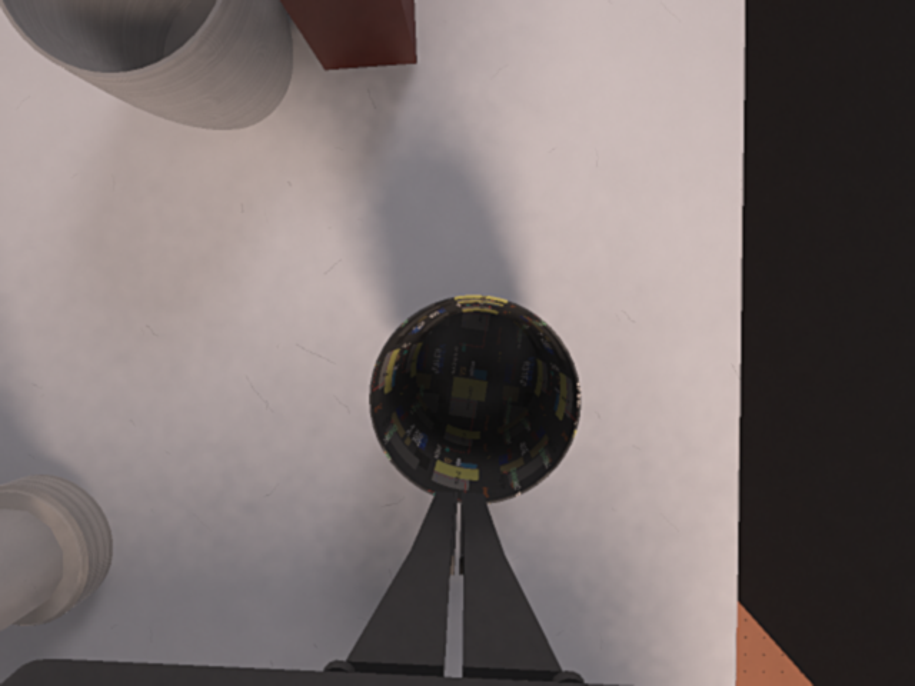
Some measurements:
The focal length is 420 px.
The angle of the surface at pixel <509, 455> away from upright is 2 degrees.
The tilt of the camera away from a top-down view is 5 degrees.
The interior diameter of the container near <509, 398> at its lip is 3.1 inches.
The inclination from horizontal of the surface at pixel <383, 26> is 90 degrees.
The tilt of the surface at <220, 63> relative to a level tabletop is 88 degrees.
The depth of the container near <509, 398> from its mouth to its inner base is 3.3 inches.
